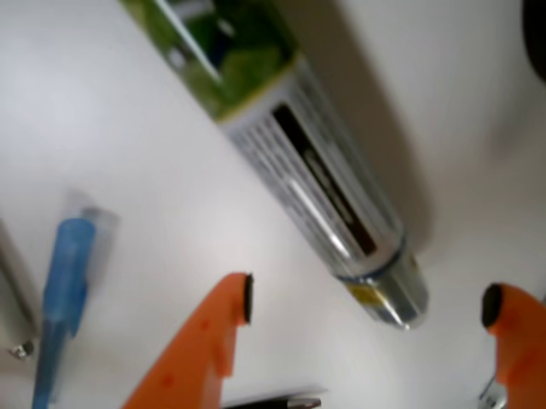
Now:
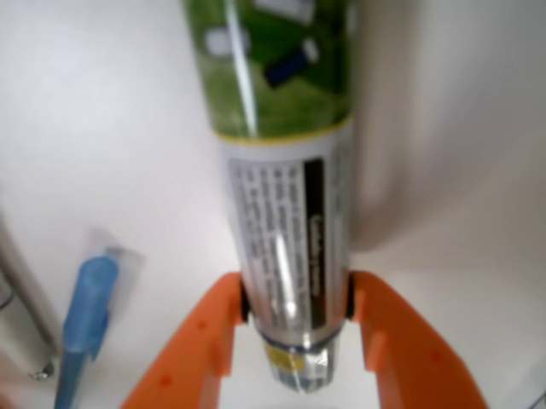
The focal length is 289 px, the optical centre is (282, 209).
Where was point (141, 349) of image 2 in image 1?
[120, 321]
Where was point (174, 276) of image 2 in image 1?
[149, 236]
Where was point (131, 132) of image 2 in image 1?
[104, 88]
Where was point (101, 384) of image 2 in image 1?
[81, 365]
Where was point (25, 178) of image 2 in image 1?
[6, 138]
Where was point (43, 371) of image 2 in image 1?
[22, 347]
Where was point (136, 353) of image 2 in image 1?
[116, 325]
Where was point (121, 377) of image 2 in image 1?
[102, 355]
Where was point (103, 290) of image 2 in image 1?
[81, 250]
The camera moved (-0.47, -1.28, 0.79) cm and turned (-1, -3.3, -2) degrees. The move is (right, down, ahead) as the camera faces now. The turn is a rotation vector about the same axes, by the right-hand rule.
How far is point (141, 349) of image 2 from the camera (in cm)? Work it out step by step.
In image 1: (120, 321)
Lens distortion: small
With the camera's turn undone = (120, 321) rotated by (1, 3.3, 2) degrees = (139, 307)
Disparity in y = 307 - 349 = -42 px
Pixels from centre = 307 - 209 = 98 px
Depth = (focal length · move down - pixels from centre · move ahead) / disparity = (289 · (-1.28) - 98 · 0.79) / (-42) = (-369.92 - 77.42) / (-42) = -447.34 / (-42) = 10.7 cm
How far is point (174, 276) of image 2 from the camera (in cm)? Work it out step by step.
In image 1: (149, 236)
Lens distortion: small
With the camera's turn undone = (149, 236) rotated by (1, 3.3, 2) degrees = (168, 226)
Disparity in y = 226 - 276 = -50 px
Pixels from centre = 226 - 209 = 17 px
Depth = (focal length · move down - pixels from centre · move ahead) / disparity = (289 · (-1.28) - 17 · 0.79) / (-50) = (-369.92 - 13.43) / (-50) = -383.35 / (-50) = 7.7 cm
